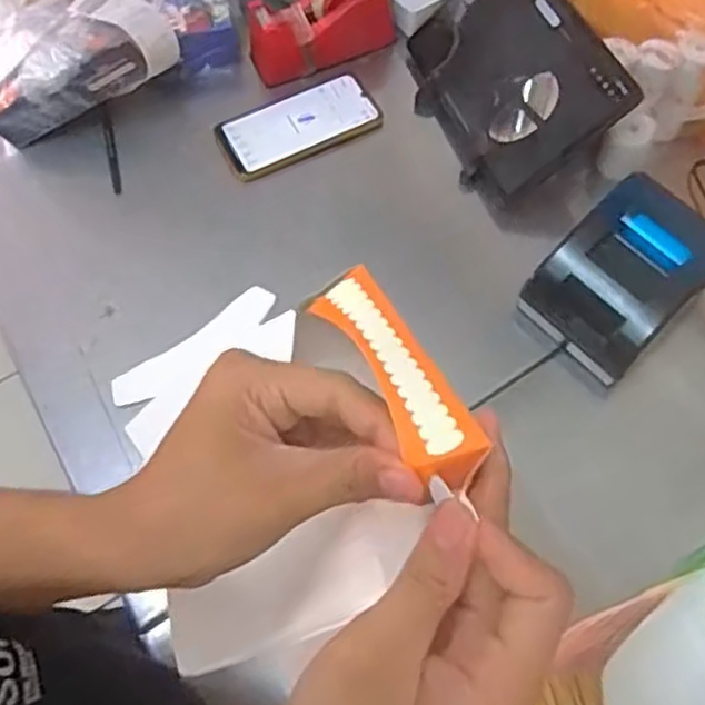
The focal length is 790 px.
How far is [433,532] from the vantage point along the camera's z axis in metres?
0.31

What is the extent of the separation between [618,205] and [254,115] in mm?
393

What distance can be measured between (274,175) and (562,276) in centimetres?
31.3

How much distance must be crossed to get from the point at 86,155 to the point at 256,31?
22.7cm

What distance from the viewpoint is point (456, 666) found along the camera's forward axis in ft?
0.99

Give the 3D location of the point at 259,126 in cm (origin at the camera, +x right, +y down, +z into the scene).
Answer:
(-10.0, -24.8, 82.4)

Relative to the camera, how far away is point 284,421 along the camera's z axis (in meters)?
0.34

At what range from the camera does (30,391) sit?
715 millimetres

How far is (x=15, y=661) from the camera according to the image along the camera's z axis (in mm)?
364

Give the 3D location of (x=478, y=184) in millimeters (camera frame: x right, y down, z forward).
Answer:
(128, -176, 789)

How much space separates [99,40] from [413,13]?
0.35m

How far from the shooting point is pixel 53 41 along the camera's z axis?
762mm

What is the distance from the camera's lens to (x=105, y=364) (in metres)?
0.72

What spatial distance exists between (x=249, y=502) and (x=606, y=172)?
0.59 metres

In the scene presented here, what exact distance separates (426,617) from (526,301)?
1.490 feet

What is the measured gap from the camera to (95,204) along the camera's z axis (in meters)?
0.81

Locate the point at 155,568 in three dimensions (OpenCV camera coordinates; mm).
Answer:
(-79, 82, 336)

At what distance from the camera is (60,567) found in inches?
13.45
